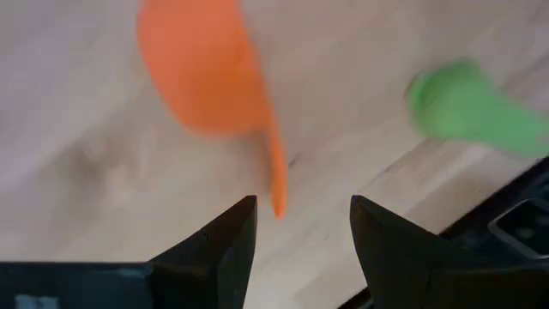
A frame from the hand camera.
Q: Ignoring left-right and up-down, how far ahead of the fingers along the gripper's pointing direction is the orange measuring cup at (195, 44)?
A: Approximately 7.2 centimeters
Q: Do you need to move left to be aligned with the orange measuring cup? Reply YES or NO.
A: YES
Q: on the wrist cam picture how far up or down is the orange measuring cup from where the fingers aim
A: Up 6.2 centimeters
